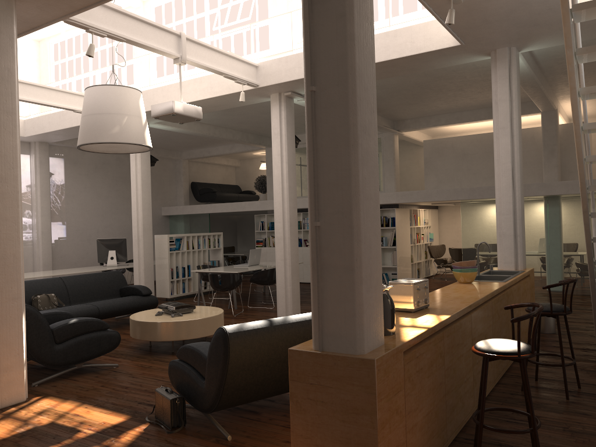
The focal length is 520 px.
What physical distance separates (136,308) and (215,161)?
1347cm

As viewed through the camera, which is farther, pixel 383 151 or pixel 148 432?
pixel 383 151

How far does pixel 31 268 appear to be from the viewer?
54.4ft

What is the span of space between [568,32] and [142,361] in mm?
7125

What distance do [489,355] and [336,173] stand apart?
2.02 m

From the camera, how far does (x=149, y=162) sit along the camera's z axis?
1426cm

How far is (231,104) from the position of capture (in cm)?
1236

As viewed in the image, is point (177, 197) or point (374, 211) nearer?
point (374, 211)

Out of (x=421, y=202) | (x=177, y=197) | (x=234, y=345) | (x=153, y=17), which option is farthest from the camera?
(x=177, y=197)

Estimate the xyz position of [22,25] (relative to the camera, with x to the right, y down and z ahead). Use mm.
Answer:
(-3888, -2793, 7297)

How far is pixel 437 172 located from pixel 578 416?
11940 mm

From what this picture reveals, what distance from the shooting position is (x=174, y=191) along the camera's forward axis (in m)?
21.9

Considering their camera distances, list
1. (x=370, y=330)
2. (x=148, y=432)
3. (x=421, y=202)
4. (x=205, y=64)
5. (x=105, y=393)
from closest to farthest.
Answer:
1. (x=370, y=330)
2. (x=148, y=432)
3. (x=105, y=393)
4. (x=205, y=64)
5. (x=421, y=202)

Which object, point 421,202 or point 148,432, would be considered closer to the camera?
point 148,432

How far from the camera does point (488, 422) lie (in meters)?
5.22

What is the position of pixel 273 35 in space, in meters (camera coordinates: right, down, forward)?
(-0.57, -4.37, 11.97)

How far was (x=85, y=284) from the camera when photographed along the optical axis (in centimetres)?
1122

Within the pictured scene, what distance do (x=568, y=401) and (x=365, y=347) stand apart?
3587 mm

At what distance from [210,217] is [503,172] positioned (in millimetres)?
16717

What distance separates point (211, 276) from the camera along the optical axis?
1198 cm

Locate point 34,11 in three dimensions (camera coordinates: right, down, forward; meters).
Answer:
(-3.50, -2.81, 6.85)

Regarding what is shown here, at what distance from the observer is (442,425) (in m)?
4.51

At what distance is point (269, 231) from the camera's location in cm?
1914
